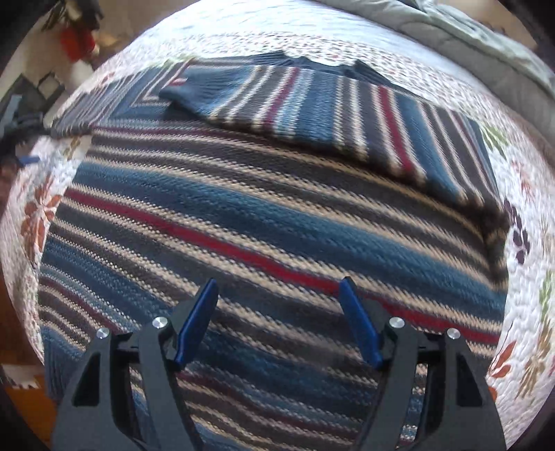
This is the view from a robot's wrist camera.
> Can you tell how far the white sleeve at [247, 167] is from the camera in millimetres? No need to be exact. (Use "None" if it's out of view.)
None
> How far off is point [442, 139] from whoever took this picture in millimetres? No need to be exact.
168 mm.
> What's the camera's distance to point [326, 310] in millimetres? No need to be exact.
135 mm.
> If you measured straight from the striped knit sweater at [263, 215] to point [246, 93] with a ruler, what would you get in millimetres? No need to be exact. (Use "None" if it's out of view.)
140 mm.
